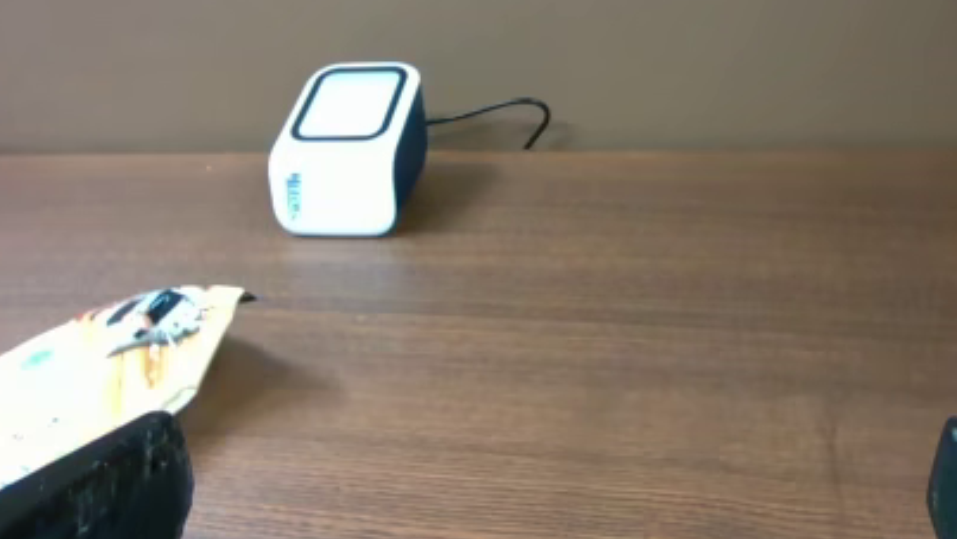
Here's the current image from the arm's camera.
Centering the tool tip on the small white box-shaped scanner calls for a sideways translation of 144 mm to the left.
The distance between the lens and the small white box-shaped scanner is 513 mm.
